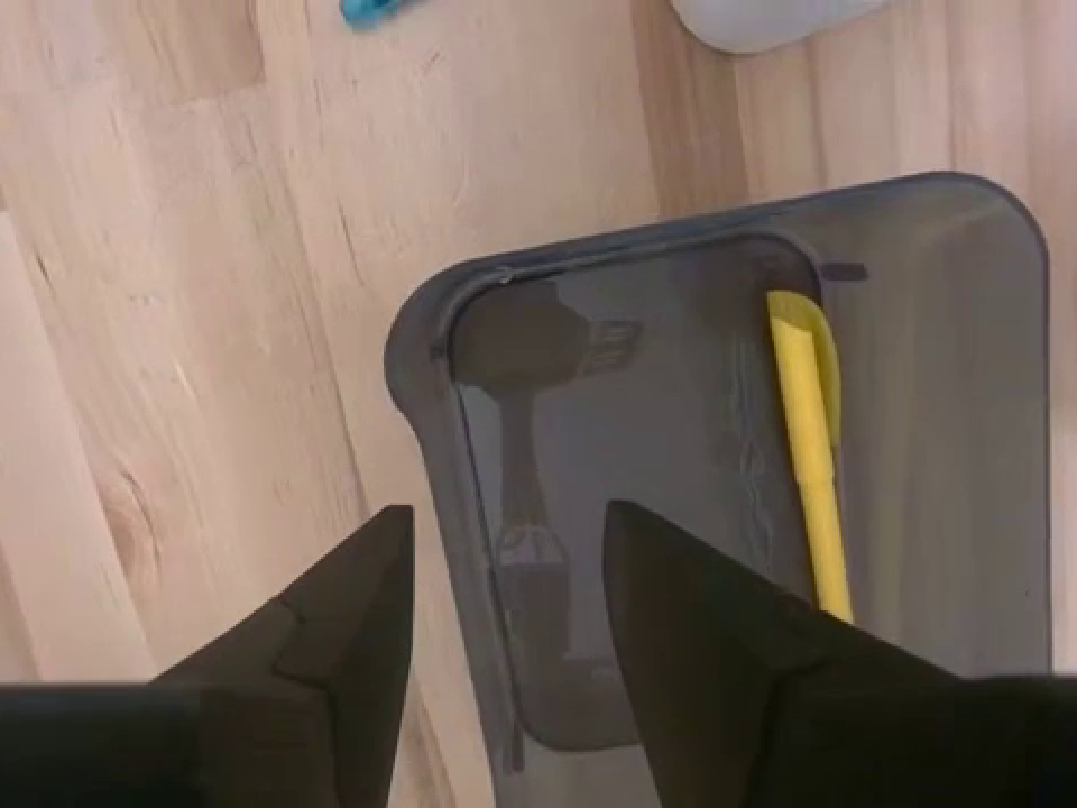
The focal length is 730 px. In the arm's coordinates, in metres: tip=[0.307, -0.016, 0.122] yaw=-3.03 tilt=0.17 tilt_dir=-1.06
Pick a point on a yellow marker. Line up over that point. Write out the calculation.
Yellow marker: at (806, 362)
Spot straight below the gripper: (504, 383)
Offset right in the picture: about 0.092 m
Offset up in the picture: about 0.009 m
Picture right, in the arm's axes = (cos(yaw), sin(yaw)) = (cos(-3.03), sin(-3.03)) = (-0.994, -0.111)
Picture up, in the arm's axes = (-sin(yaw), cos(yaw)) = (0.111, -0.994)
Move = offset right * picture right + offset up * picture up = 0.092 * (-0.994, -0.111) + 0.009 * (0.111, -0.994) = (-0.090, -0.019) m
New position = tip + move = (0.307, -0.016) + (-0.090, -0.019) = (0.217, -0.035) m
Length of the move = sqrt((-0.090)^2 + (-0.019)^2) = 0.092 m
Lined up before moving (within 0.02 m)? 0.092 >= 0.02, so no
